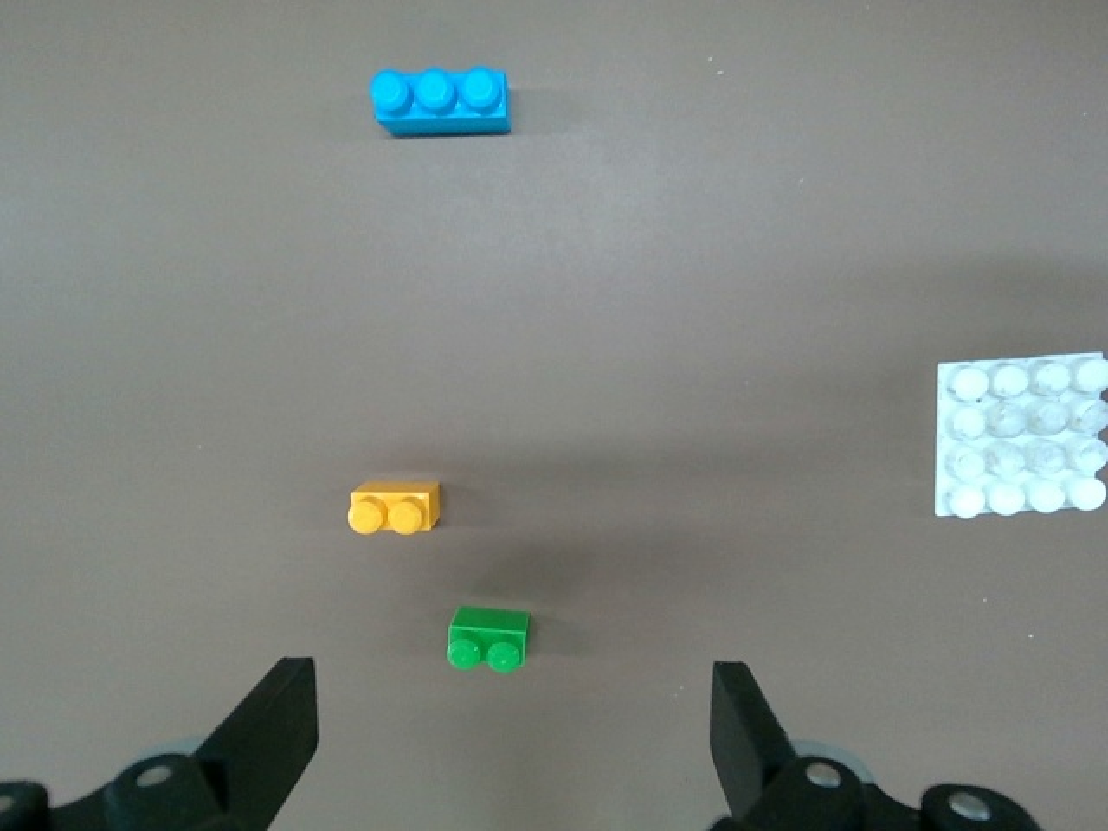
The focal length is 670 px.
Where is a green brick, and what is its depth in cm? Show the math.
Location: (489, 637)
Endpoints: (447, 637), (526, 643)
Size in pixels = √((526 - 447)² + (643 - 637)²) = 79 px
Physical size ≈ 6.4 cm
Depth = focal length · physical size / size in pixels = 670 · 6.4 / 79 = 54.3 cm
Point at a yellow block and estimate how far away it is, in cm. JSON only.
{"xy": [397, 509], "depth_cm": 51.4}
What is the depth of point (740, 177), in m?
0.516
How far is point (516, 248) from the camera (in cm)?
52.9
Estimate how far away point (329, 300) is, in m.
0.538
